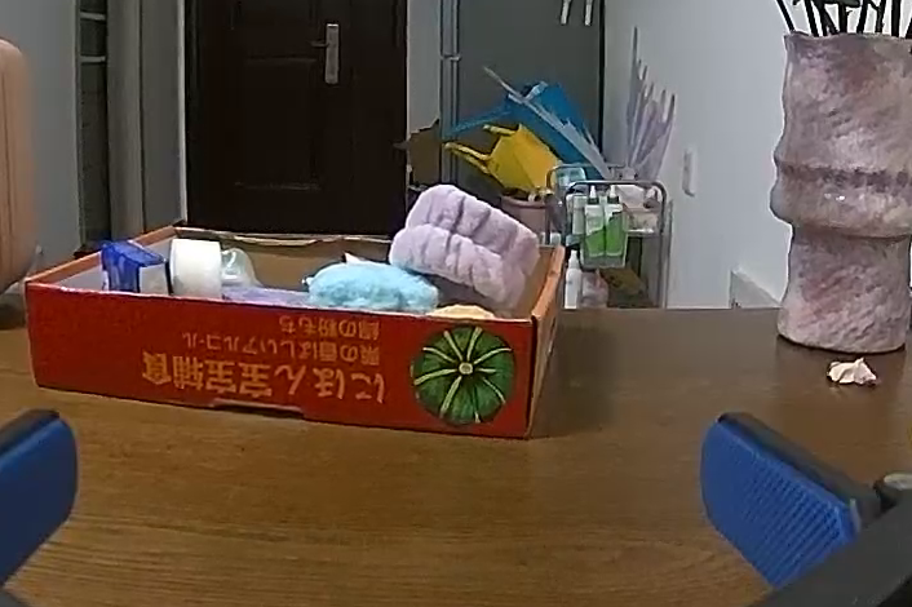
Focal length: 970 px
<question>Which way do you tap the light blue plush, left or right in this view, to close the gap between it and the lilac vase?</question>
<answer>Right.</answer>
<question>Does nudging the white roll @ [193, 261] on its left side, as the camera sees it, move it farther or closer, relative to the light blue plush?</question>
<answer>Closer.</answer>
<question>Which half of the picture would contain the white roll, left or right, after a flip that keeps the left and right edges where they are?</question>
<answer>Left.</answer>
